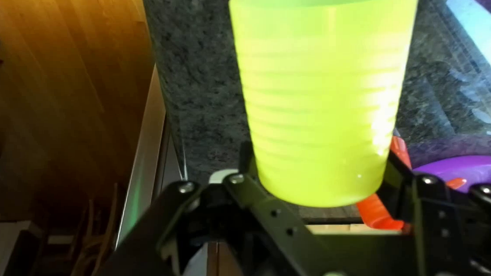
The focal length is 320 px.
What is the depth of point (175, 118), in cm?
31.5
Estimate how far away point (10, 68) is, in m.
1.45
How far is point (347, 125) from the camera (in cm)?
11.3
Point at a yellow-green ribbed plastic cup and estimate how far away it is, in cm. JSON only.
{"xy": [322, 31], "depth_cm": 9.6}
